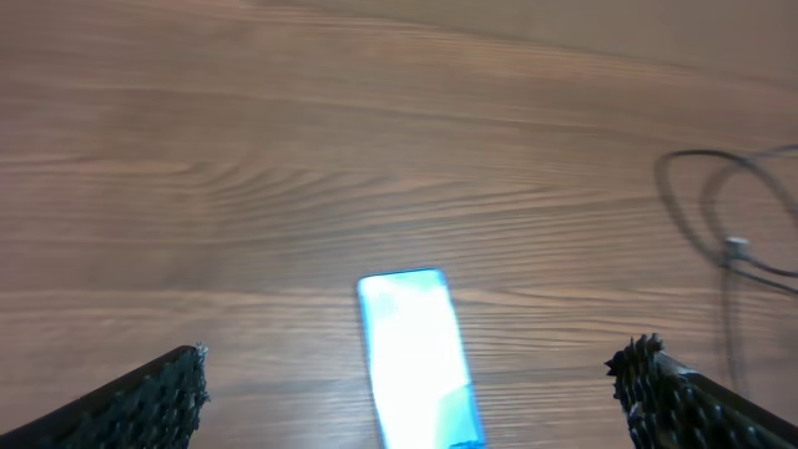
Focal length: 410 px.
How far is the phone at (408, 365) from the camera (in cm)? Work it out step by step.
Physical span ≈ 8.0 cm
Opposite edges: (371, 374), (465, 353)
Span in the image = √((465 - 371)² + (374 - 353)²) = 96 px
Depth = focal length × physical span / span in the image = 410 × 8.0 / 96 = 34.2 cm
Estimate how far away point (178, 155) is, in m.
0.370
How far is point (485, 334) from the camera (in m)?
0.355
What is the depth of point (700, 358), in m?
0.396
